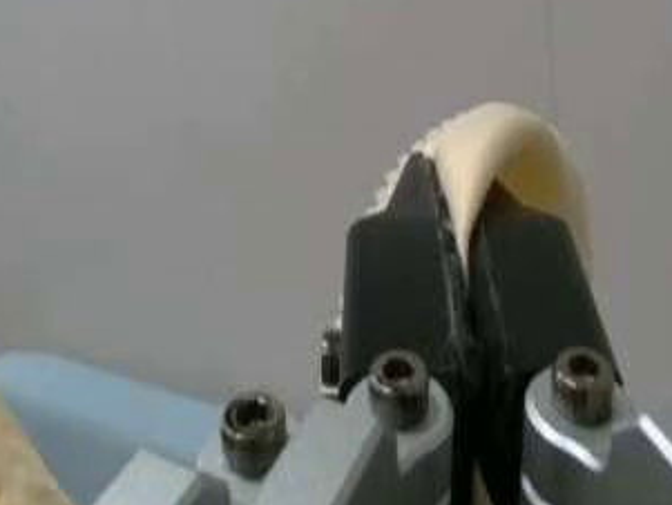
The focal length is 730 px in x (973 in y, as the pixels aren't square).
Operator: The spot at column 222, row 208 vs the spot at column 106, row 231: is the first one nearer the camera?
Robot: yes
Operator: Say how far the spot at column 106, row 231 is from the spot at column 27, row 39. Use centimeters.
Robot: ~31.8 cm
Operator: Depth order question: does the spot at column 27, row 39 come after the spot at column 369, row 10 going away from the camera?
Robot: yes
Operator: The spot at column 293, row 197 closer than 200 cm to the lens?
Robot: yes
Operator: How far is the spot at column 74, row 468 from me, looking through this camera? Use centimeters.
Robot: ~129.6 cm
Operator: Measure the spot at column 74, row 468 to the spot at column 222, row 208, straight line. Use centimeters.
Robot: ~46.4 cm
